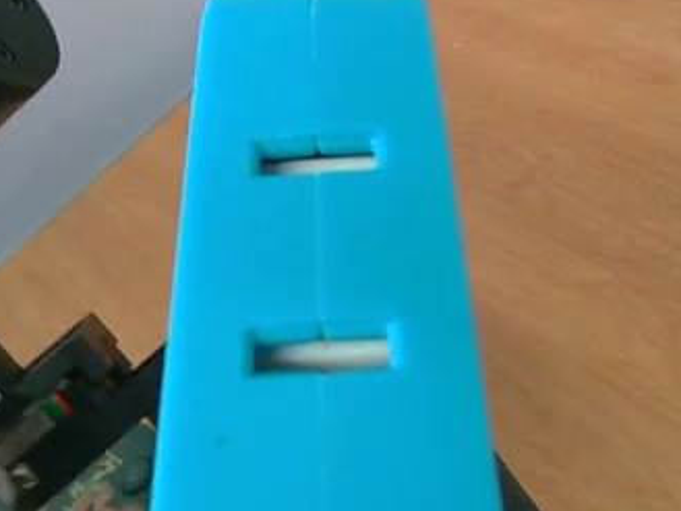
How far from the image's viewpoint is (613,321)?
37.1 centimetres

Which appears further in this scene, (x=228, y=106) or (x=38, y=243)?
(x=38, y=243)

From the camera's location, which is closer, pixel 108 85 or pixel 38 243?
pixel 38 243

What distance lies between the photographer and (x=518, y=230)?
1.398 feet

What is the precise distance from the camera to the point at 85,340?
21.7 centimetres

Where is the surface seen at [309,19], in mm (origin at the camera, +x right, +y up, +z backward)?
(-2, 18, -61)

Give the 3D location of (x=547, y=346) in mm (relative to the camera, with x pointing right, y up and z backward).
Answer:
(95, -41, -379)

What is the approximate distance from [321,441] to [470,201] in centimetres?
41.9

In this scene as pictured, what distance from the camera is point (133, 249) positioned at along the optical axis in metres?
0.556

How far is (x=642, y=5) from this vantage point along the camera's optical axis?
0.490 m

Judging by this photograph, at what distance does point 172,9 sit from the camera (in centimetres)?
69.2

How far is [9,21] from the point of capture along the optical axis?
0.195m

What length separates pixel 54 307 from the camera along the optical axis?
21.80 inches

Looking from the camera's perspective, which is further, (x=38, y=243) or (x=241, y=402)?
(x=38, y=243)

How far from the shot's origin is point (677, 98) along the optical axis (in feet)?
1.420

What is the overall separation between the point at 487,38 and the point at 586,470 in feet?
1.001

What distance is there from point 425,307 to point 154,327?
0.469m

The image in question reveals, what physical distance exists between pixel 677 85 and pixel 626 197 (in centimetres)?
8.2

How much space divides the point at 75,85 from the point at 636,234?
18.75 inches

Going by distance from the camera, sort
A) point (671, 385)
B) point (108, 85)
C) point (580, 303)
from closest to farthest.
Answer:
point (671, 385) → point (580, 303) → point (108, 85)

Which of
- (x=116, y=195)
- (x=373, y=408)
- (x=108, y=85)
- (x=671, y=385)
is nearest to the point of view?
(x=373, y=408)

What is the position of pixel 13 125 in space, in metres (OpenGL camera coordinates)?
(-0.266, 0.106, -0.655)

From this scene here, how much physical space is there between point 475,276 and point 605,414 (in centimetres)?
10.1
